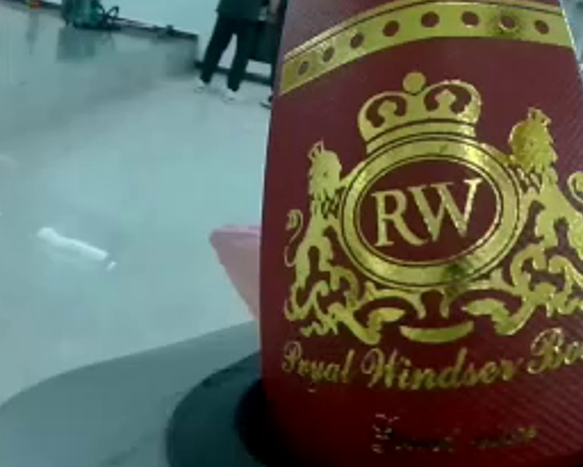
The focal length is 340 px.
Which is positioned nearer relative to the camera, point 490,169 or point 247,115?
point 490,169

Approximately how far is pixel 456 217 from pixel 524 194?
0.044 feet

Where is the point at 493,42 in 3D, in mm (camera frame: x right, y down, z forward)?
(37, -37, 52)

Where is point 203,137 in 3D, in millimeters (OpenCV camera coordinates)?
(-586, -587, 2329)

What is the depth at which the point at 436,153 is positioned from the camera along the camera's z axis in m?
0.057

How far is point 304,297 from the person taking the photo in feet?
0.239

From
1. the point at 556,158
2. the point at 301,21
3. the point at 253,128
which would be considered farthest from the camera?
the point at 253,128

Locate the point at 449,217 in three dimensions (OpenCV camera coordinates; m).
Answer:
(0.027, -0.002, 0.056)

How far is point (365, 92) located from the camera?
2.52 inches

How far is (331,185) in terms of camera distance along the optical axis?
0.069 metres

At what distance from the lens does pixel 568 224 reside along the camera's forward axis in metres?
0.049

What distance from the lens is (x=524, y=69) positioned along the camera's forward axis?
5.0 centimetres

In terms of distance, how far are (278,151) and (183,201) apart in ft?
5.693

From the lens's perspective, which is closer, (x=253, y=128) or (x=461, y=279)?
(x=461, y=279)

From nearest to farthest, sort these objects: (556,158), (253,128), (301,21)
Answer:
(556,158)
(301,21)
(253,128)

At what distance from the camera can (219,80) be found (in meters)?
3.405

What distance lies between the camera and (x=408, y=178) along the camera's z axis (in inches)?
2.34

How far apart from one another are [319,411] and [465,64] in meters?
0.076

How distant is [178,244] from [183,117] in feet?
4.591

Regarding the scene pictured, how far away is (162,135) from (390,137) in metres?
2.426

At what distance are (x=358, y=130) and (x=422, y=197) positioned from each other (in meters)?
0.018

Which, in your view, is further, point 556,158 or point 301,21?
point 301,21

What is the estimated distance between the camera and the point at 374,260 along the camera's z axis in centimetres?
6.3
